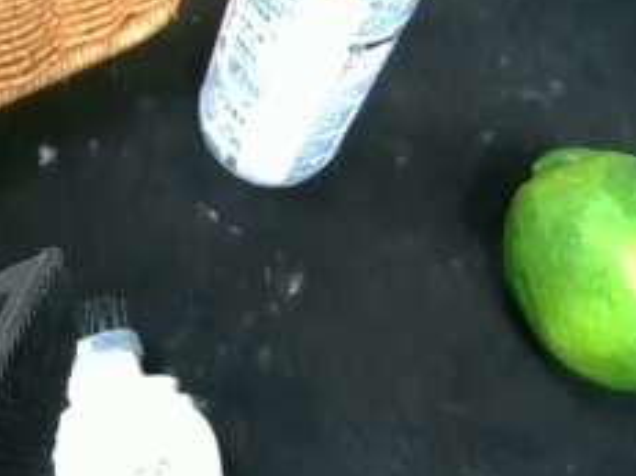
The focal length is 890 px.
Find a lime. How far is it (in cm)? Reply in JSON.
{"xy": [607, 249], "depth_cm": 27.2}
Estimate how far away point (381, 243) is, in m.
0.312
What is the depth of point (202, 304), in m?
0.284
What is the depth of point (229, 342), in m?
0.282
